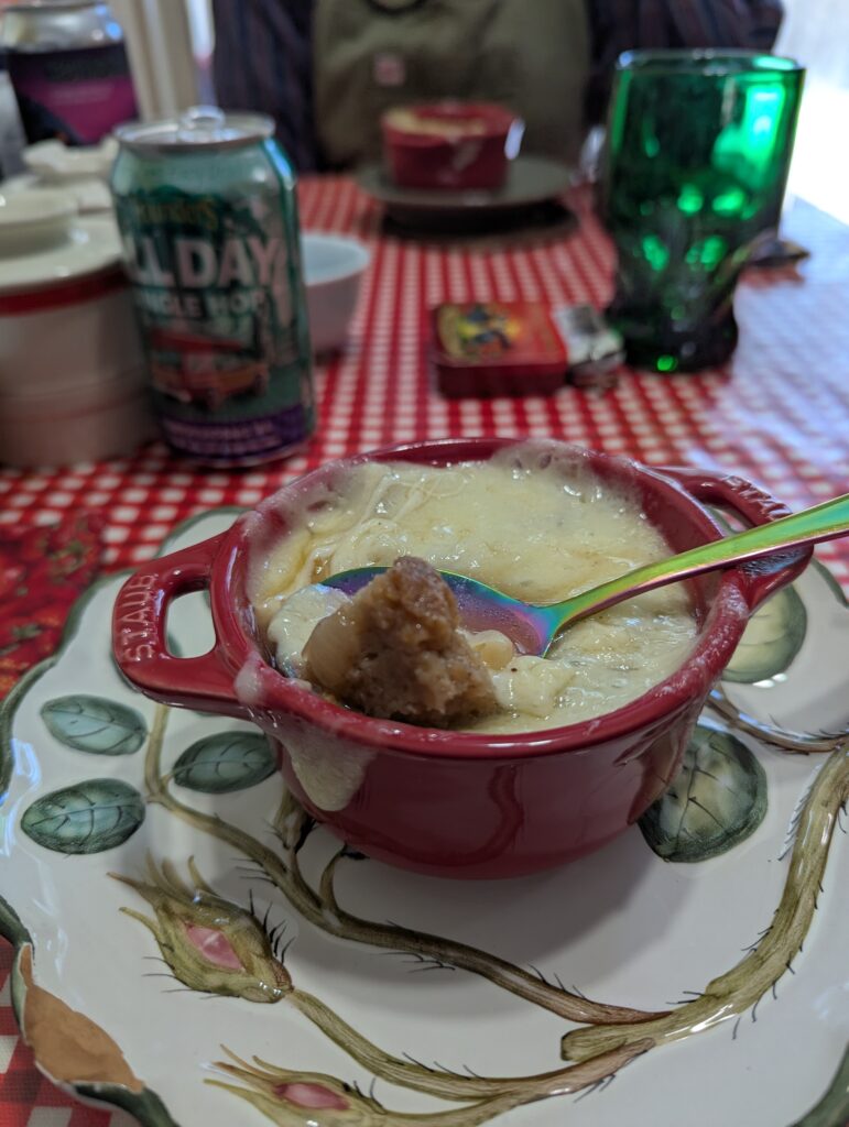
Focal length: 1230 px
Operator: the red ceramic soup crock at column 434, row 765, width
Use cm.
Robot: approx. 13 cm
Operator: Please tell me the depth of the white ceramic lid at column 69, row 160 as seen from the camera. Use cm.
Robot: approx. 52 cm
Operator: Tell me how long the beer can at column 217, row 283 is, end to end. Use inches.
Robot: approx. 5 in
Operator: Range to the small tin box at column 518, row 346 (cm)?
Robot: approx. 51 cm
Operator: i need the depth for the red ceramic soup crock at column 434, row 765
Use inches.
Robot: approx. 11 in
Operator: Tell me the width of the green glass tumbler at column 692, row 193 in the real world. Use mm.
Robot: approx. 72 mm
